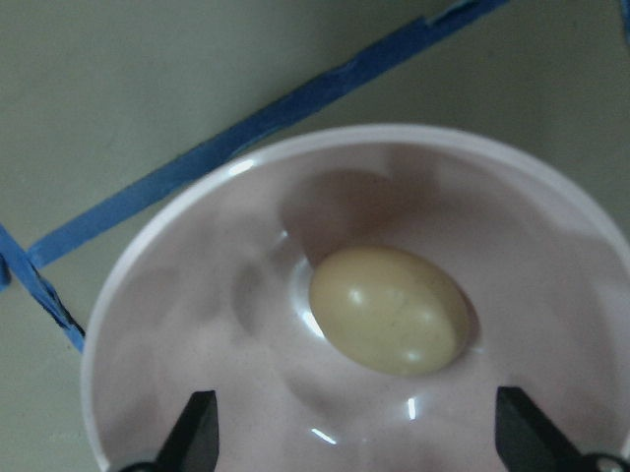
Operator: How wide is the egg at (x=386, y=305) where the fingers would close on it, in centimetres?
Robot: Roughly 6.1 centimetres.
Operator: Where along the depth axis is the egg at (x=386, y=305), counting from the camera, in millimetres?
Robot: It's 157 millimetres away.
